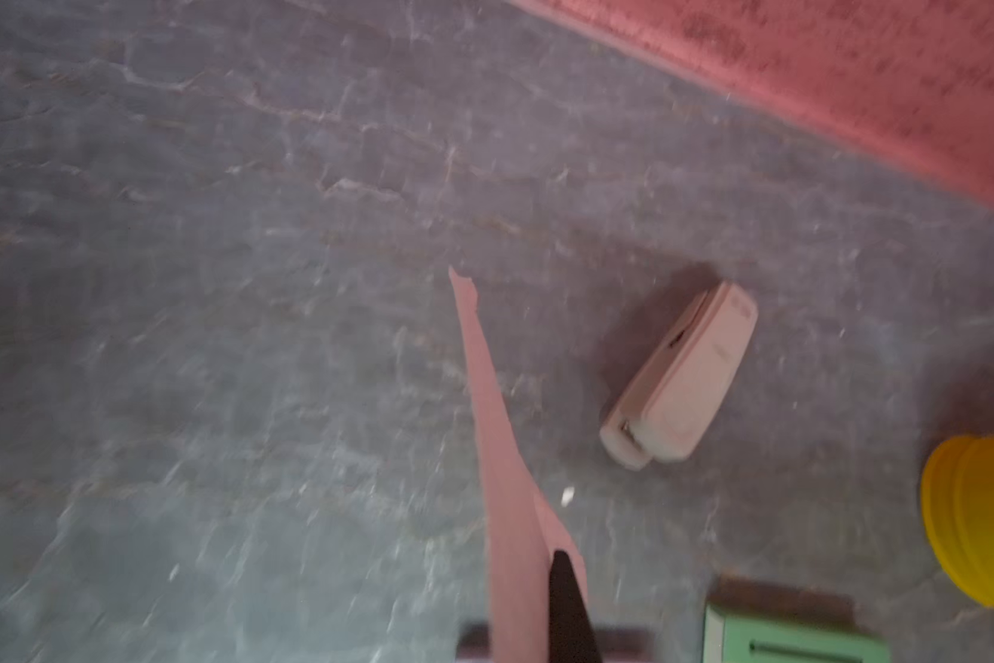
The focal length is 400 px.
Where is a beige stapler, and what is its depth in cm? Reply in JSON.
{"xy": [658, 419], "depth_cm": 17.6}
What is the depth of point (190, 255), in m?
0.198
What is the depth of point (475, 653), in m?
0.180
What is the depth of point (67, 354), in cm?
17.8
